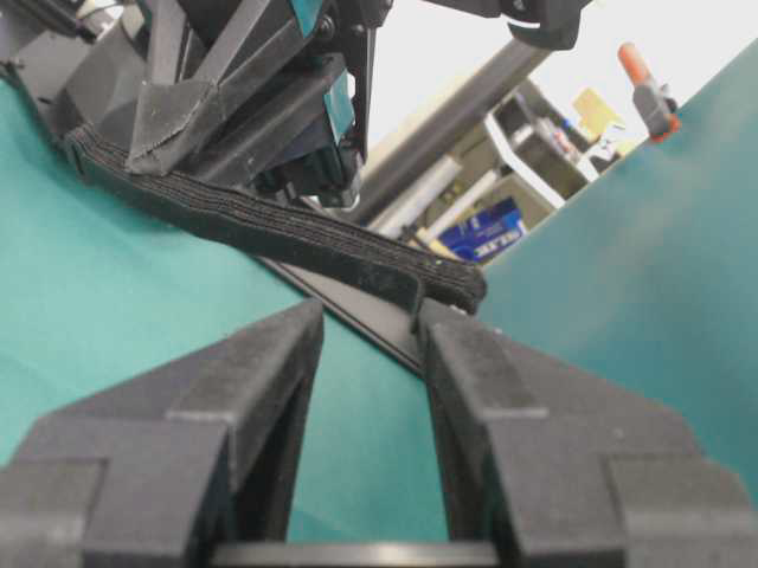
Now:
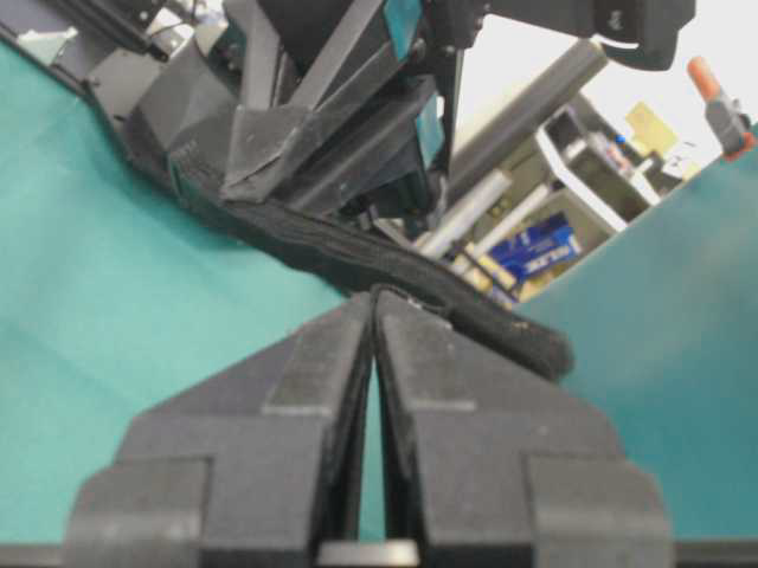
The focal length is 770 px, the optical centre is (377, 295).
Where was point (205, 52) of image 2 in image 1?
[131, 34]
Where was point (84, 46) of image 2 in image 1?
[10, 28]
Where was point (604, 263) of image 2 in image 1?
[537, 244]
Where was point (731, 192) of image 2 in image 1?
[656, 173]
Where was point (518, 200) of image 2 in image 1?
[468, 185]
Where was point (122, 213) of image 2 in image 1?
[47, 195]
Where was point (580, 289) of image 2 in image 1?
[515, 269]
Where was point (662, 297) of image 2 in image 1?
[590, 276]
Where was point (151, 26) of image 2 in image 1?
[82, 8]
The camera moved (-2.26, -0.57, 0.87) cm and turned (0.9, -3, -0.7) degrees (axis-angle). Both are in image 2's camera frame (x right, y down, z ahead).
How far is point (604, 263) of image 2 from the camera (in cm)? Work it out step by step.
Same point in image 1: (537, 244)
Lens distortion: small
Corrected for the turn = (537, 244) rotated by (-0.9, 3, 0.7) degrees = (580, 258)
Disparity in x = 580 − 604 = -24 px
Pixels from centre = 580 − 377 = 203 px
Depth = (focal length × move right − pixels from centre × move ahead) / disparity = (770 × (-2.26) − 203 × 0.87) / (-24) = (-1740.2 − 176.61) / (-24) = -1916.81 / (-24) = 79.9 cm
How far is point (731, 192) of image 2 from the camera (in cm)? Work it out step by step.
Same point in image 1: (656, 173)
Lens distortion: small
Corrected for the turn = (656, 173) rotated by (-0.9, 3, 0.7) degrees = (703, 187)
Disparity in x = 703 − 731 = -28 px
Pixels from centre = 703 − 377 = 326 px
Depth = (focal length × move right − pixels from centre × move ahead) / disparity = (770 × (-2.26) − 326 × 0.87) / (-28) = (-1740.2 − 283.62) / (-28) = -2023.82 / (-28) = 72.3 cm
